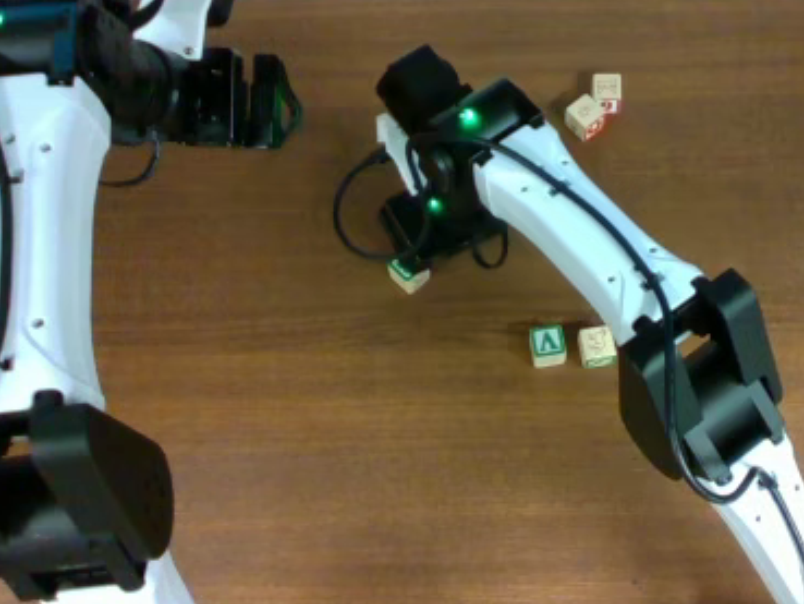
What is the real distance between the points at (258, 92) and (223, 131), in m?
0.039
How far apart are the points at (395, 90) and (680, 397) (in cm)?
34.8
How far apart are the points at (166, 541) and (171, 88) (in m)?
0.297
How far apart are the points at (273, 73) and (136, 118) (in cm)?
10.5
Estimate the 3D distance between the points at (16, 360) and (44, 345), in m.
0.014
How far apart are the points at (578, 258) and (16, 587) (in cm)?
36.9
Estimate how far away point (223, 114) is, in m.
0.688
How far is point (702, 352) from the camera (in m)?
0.665
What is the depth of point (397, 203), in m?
0.862
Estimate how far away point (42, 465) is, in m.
0.446
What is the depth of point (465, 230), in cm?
85.3
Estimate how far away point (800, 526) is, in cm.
65.8
